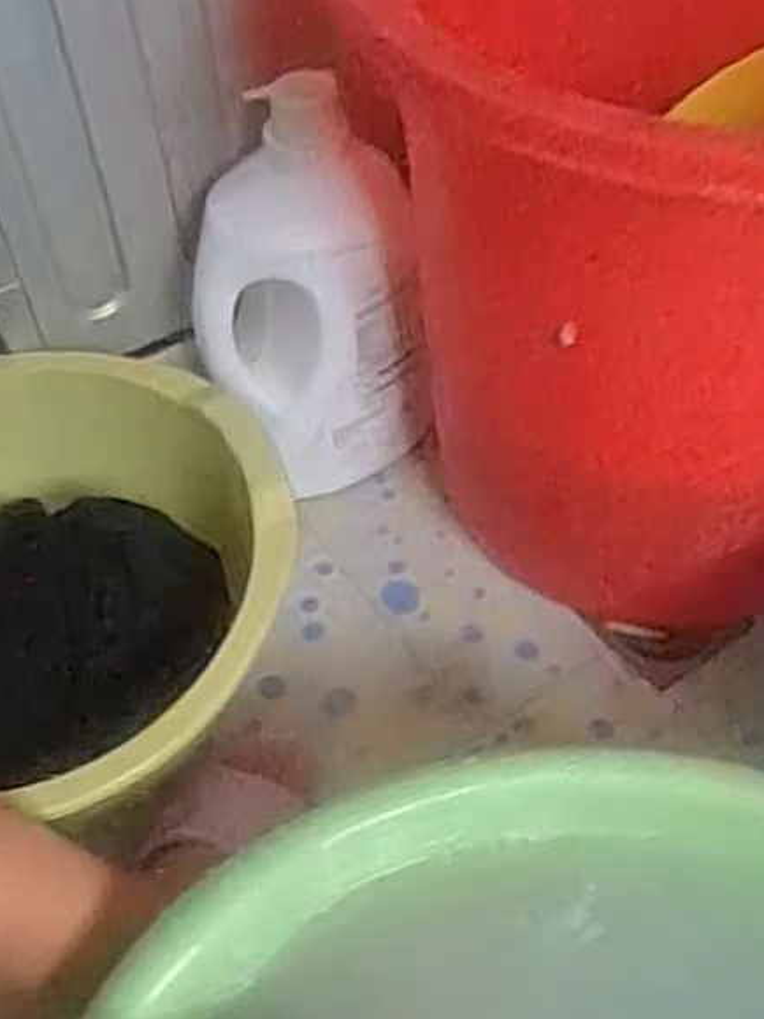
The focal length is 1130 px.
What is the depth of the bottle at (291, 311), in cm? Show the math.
Opposite edges: (288, 73), (318, 499)
True span ~ 33.3 cm
Span in pixels = sqrt((318 - 288)**2 + (499 - 73)**2) = 427 px
Distance from the camera = focal length * true span / span in pixels = 1130 * 33.3 / 427 = 88.1 cm
